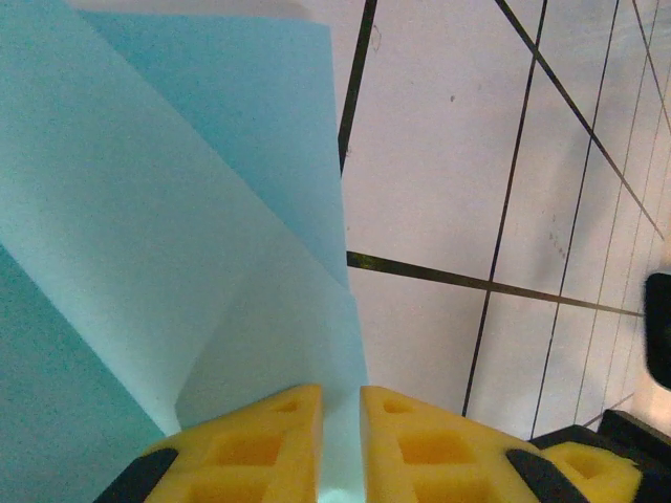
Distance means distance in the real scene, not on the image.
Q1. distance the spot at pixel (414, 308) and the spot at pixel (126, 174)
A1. About 9.7 centimetres apart.

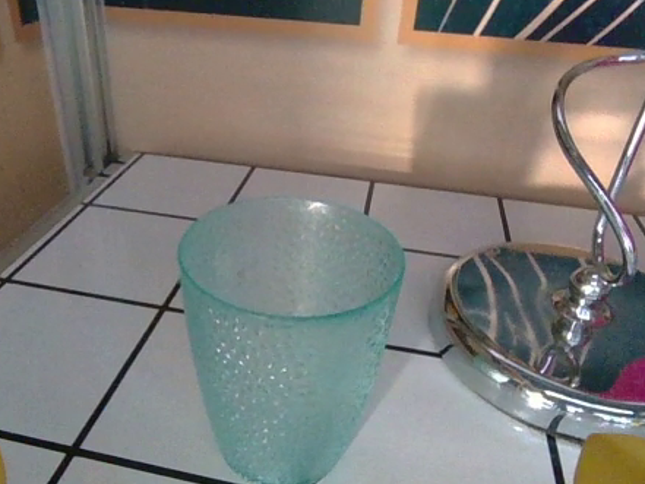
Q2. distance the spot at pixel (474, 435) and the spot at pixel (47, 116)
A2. About 40.1 centimetres apart.

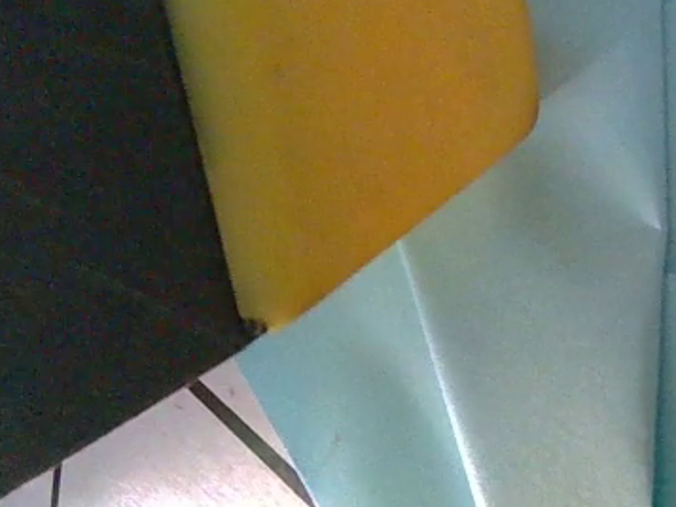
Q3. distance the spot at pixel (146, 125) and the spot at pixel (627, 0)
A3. About 5.3 centimetres apart.

